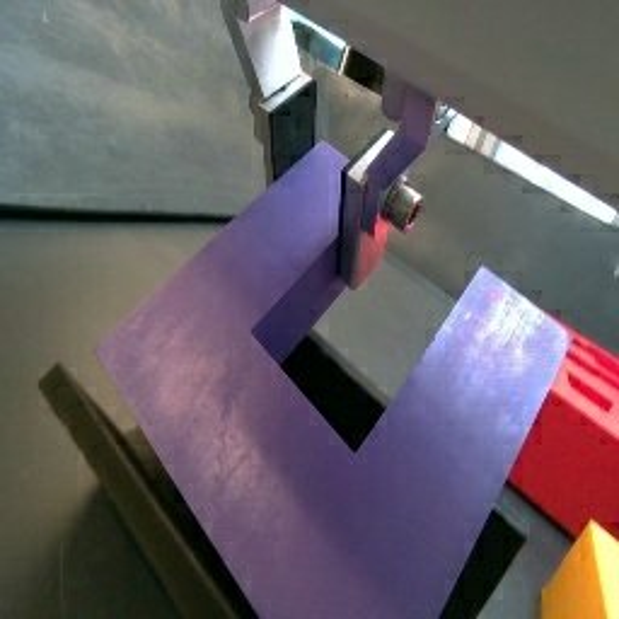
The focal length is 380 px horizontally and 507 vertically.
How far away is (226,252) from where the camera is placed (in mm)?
183

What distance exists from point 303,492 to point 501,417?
0.262 feet

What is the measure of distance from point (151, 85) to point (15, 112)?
0.113 m

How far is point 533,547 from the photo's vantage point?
0.197 metres

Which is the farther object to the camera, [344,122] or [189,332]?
[344,122]

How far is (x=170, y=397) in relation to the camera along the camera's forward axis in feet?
0.493

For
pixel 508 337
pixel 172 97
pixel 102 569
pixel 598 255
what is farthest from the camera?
pixel 598 255

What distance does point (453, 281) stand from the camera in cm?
51.5

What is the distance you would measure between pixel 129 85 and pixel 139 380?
22.0cm

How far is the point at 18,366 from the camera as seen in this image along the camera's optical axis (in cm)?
14.6

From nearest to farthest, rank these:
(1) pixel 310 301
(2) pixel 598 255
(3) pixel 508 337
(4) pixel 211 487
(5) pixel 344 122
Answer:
(4) pixel 211 487 < (3) pixel 508 337 < (1) pixel 310 301 < (2) pixel 598 255 < (5) pixel 344 122

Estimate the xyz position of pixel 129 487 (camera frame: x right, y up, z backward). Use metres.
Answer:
(-0.039, -0.030, -0.084)

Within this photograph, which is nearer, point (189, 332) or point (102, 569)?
point (102, 569)

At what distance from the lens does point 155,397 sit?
0.150m

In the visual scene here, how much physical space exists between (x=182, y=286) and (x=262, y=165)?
0.270m

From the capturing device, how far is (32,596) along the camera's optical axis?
0.097 metres

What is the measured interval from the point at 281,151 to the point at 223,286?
0.068 metres

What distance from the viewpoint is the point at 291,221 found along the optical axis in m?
0.191

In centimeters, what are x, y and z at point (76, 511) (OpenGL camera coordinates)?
(-7.0, -4.7, -11.6)

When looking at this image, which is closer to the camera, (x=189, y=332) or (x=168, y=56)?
(x=189, y=332)

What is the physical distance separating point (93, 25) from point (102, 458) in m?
0.288

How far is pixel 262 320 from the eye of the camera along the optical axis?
16.7cm

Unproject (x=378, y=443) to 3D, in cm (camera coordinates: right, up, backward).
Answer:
(2.8, -3.8, -14.0)
